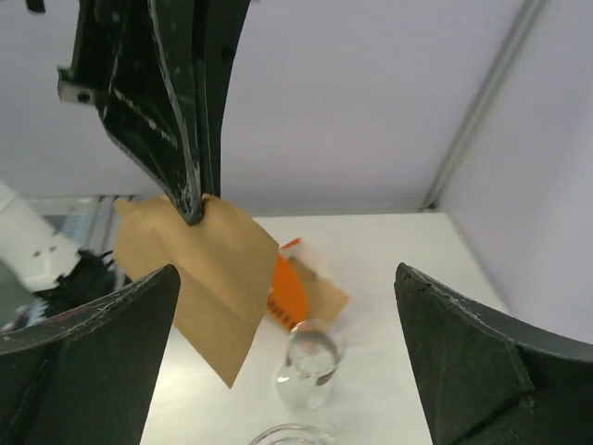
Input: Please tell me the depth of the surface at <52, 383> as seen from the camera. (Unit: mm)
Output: 70 mm
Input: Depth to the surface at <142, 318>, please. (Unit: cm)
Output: 11.2 cm
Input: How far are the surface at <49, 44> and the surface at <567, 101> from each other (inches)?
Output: 33.5 in
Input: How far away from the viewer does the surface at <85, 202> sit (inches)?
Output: 30.3 in
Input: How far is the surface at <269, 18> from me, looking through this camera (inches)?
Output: 23.6 in
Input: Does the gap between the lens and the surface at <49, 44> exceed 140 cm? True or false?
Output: false
